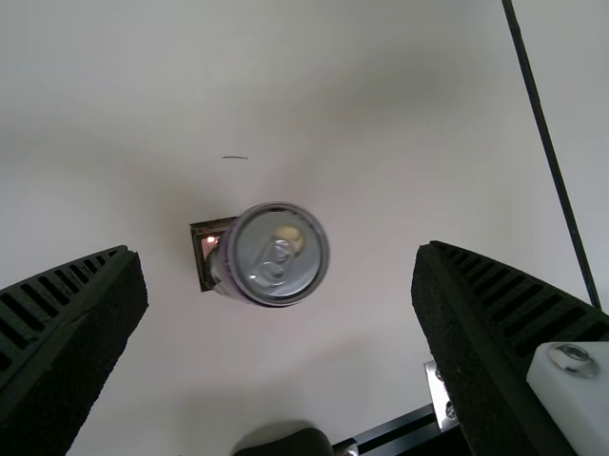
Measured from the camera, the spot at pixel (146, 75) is 33.5 centimetres away.
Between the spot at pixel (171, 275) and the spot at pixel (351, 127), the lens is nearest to the spot at pixel (171, 275).
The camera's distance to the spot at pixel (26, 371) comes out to 6.9 centimetres.
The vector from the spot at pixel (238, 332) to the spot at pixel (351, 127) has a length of 23.6 centimetres.
